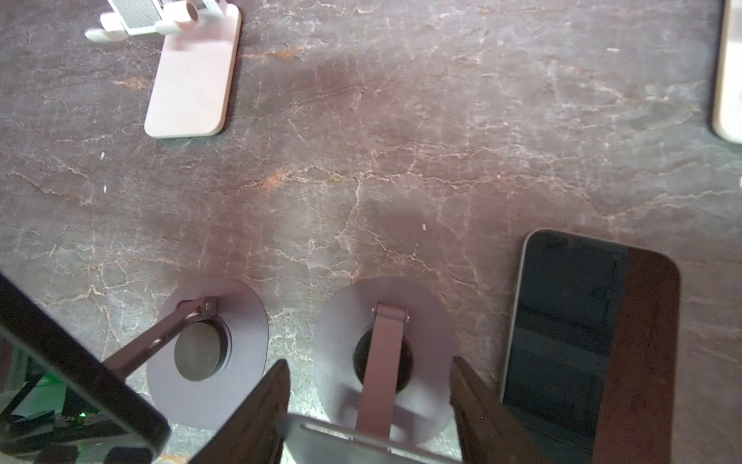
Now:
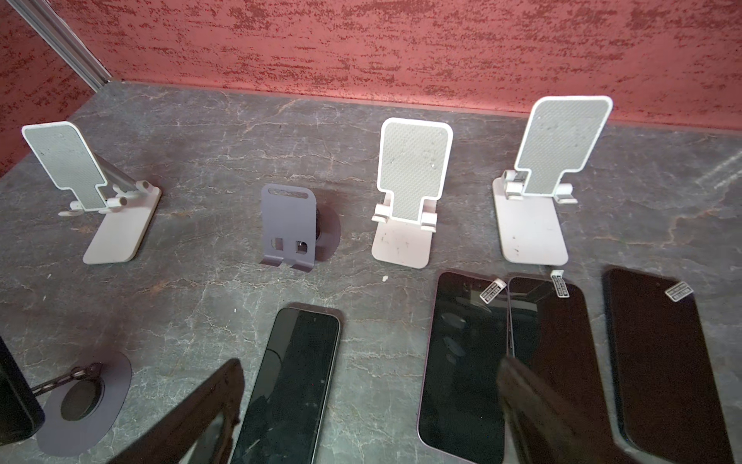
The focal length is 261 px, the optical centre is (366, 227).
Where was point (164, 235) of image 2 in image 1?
[263, 92]
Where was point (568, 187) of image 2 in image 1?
out of view
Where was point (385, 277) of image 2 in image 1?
out of view
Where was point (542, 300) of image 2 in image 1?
out of view
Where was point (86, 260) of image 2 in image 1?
[150, 131]
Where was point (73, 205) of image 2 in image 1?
[107, 22]
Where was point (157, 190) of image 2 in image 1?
[234, 11]
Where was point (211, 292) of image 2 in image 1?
[371, 193]
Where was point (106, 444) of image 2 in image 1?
hidden
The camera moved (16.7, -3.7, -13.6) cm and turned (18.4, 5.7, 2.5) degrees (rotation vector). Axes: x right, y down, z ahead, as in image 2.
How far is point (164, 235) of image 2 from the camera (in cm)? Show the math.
In image 1: (263, 92)
Lens distortion: small, but non-square pixels can throw off triangulation
Estimated depth ≈ 34.8 cm
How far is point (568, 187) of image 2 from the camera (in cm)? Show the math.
In image 1: out of view, so can't triangulate
Estimated depth ≈ 27.9 cm
